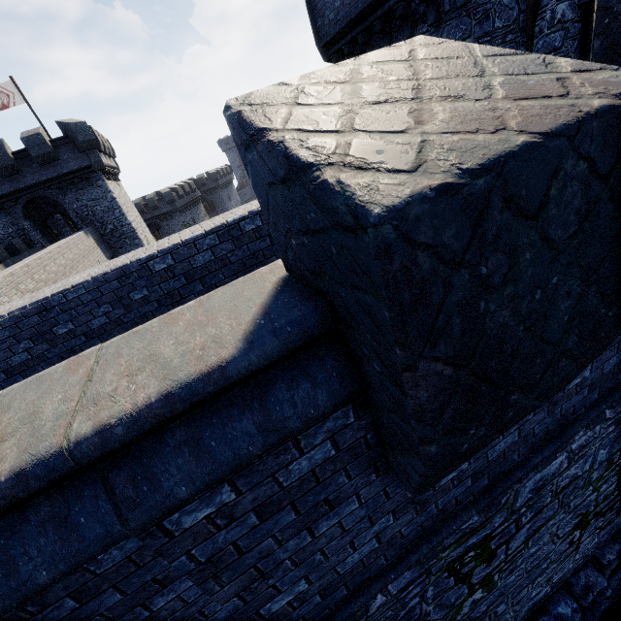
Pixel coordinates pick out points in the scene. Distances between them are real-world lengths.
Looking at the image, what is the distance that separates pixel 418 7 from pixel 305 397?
38.6ft

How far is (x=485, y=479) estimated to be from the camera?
2.79m

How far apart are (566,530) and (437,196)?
8.40 meters

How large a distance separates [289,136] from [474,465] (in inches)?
112

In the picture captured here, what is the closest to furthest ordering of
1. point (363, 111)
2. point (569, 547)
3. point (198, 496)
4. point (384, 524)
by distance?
point (363, 111) < point (198, 496) < point (384, 524) < point (569, 547)

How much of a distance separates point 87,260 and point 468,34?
21.9m

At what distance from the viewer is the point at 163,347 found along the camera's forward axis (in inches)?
67.0

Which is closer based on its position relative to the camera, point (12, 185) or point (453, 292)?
point (453, 292)

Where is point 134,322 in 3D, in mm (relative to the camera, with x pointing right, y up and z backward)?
(-2789, -192, -4918)

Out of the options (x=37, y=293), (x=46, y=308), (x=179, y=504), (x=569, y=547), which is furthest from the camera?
(x=569, y=547)

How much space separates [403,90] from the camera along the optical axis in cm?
137

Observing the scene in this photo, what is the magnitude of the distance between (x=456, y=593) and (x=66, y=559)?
595cm

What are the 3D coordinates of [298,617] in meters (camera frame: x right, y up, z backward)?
(-0.09, -2.30, -2.32)

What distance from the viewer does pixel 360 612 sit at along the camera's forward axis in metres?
2.99

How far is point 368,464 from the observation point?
6.63 feet

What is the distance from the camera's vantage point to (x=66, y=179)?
2317cm

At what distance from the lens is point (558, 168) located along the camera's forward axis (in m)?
1.03

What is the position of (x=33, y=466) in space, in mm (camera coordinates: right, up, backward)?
(-1096, -616, -1229)

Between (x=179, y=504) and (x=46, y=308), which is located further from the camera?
(x=46, y=308)

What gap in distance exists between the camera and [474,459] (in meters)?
2.58

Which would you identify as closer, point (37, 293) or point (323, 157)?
point (323, 157)

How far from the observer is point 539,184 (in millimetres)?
1024

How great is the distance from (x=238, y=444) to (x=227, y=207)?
72831 millimetres
